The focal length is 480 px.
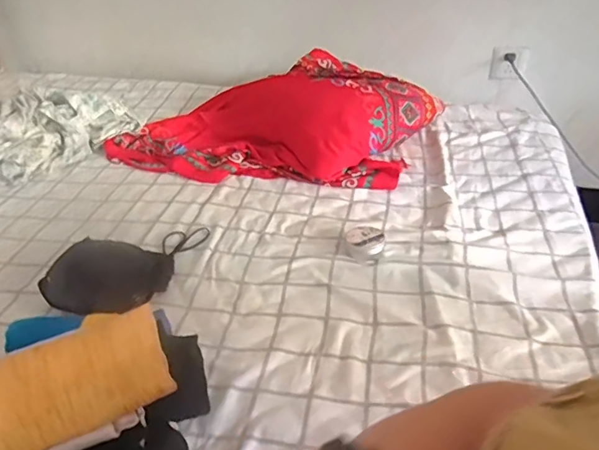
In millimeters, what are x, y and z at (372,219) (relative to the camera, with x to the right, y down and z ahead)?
(136, -11, 895)

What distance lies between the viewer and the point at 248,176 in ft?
3.41

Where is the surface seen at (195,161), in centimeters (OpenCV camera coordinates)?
(-23.5, -14.4, 107.9)

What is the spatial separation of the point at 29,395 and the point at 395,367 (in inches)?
16.68

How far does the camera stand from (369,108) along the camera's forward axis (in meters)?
1.00

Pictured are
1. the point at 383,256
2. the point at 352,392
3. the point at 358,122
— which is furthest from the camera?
the point at 358,122

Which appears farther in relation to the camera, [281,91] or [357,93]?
[281,91]

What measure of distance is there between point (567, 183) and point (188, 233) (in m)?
0.75

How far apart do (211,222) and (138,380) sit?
496 mm

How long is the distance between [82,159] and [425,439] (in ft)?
3.55

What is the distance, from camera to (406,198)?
0.93 meters

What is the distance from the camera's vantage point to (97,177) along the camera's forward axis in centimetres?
108.7

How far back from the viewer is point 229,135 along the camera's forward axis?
1.14 meters

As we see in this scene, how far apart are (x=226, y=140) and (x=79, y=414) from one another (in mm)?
809

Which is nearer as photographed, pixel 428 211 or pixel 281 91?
pixel 428 211

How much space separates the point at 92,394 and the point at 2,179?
841 mm

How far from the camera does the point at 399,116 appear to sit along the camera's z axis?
3.368 feet

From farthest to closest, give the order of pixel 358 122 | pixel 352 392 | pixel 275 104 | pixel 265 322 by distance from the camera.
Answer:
pixel 275 104, pixel 358 122, pixel 265 322, pixel 352 392

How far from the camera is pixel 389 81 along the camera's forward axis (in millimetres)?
1081

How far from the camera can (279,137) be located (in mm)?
1059

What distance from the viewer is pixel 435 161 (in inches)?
40.91

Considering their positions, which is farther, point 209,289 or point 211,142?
point 211,142

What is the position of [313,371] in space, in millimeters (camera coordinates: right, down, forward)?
(19, 195, 638)
